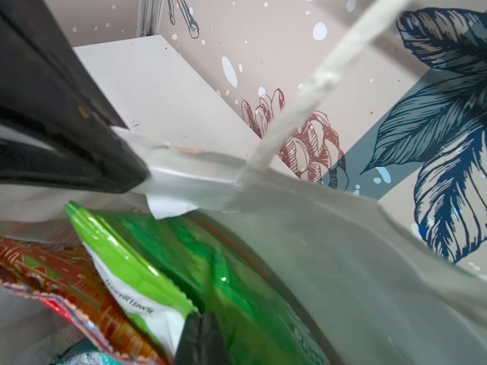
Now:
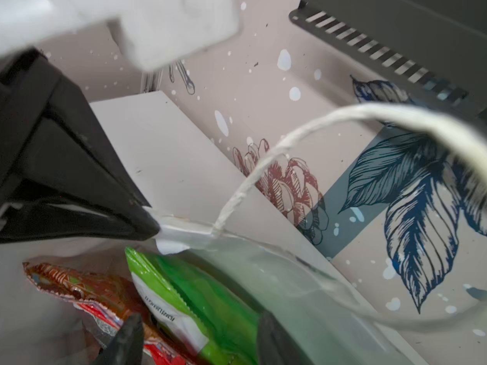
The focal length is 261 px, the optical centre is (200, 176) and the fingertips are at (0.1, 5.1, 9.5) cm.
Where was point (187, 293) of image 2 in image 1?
[184, 278]
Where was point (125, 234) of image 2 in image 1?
[87, 182]
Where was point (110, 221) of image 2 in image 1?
[58, 157]
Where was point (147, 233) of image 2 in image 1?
[125, 180]
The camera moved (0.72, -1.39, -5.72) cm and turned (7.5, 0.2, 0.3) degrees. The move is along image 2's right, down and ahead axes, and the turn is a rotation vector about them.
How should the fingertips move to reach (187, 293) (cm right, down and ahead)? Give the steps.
Match in image 1: (184, 278)
Lens distortion: small, but non-square pixels can throw off triangulation
Estimated depth ≈ 17.1 cm
Right of the camera ≈ -0.8 cm
Down from the camera ≈ 7.2 cm
From the fingertips = (right, down, depth) - fingertips = (-0.8, 7.2, 17.1) - (0.1, 5.1, 9.5) = (-0.9, 2.1, 7.6) cm
Between the fingers? no
